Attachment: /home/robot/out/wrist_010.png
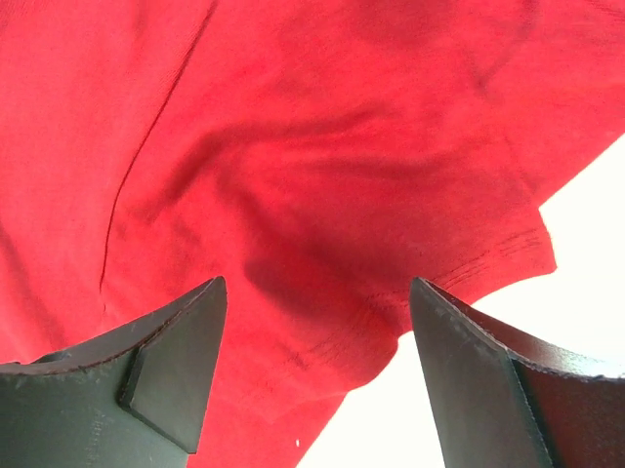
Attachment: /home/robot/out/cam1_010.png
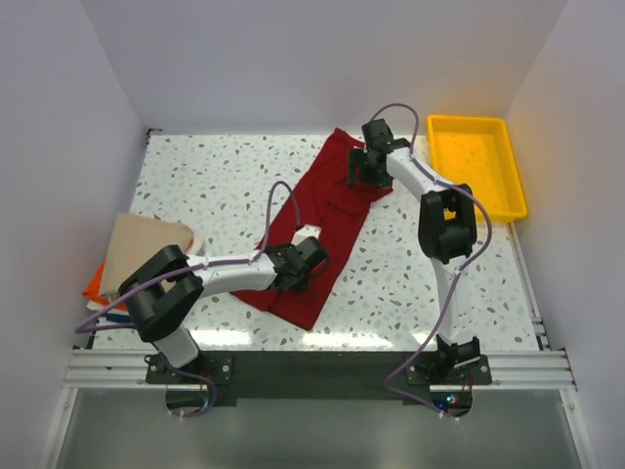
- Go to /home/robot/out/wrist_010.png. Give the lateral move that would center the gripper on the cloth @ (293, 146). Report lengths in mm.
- 10 mm left, approximately.
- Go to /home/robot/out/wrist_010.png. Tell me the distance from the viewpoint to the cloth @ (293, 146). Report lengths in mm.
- Approximately 157 mm.
